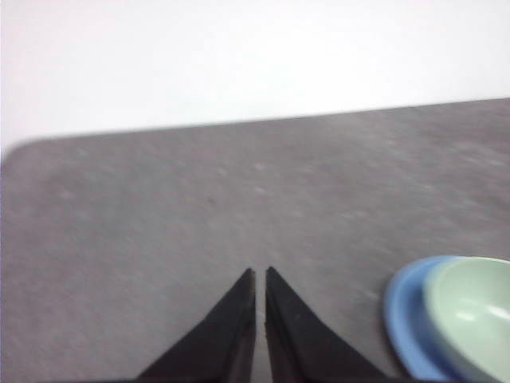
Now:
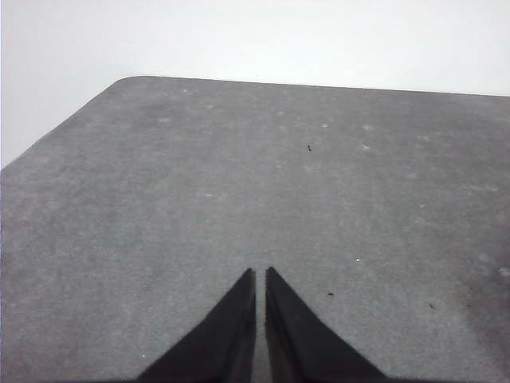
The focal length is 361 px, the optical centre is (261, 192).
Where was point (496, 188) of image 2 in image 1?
[363, 212]
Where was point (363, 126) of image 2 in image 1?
[255, 165]
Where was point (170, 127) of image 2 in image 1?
[73, 202]
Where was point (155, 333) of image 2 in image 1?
out of view
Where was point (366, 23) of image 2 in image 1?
[245, 67]
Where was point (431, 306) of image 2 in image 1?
hidden
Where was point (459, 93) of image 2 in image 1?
[334, 114]
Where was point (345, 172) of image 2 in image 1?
[244, 222]
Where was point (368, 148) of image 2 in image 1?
[262, 190]
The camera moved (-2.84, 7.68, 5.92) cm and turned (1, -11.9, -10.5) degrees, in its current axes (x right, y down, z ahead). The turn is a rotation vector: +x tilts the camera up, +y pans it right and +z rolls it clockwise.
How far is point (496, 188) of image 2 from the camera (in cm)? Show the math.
In image 1: (363, 212)
Lens distortion: small
Corrected for the turn = (363, 212) rotated by (-1, 11.9, 10.5) degrees = (443, 247)
Shift in y = 247 − 188 = 59 px
Pixels from centre = 247 − 192 = 55 px
Depth = (focal length × move down − pixels from centre × move ahead) ÷ shift = (361 × 7.68 − 55 × 5.92) ÷ 59 = (2772.48 − 325.6) ÷ 59 = 2446.88 ÷ 59 = 41.5 cm
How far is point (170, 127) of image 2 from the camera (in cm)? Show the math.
In image 1: (73, 202)
Lens distortion: small
Corrected for the turn = (73, 202) rotated by (-1, 11.9, 10.5) degrees = (160, 182)
Shift in y = 182 − 127 = 55 px
Pixels from centre = 182 − 192 = -10 px
Depth = (focal length × move down − pixels from centre × move ahead) ÷ shift = (361 × 7.68 − (-10) × 5.92) ÷ 55 = (2772.48 − (-59.2)) ÷ 55 = 2831.68 ÷ 55 = 51.5 cm
